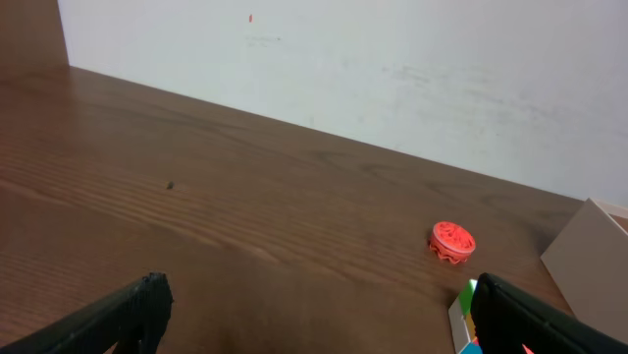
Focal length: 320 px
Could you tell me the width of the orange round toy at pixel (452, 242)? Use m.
Around 0.05 metres
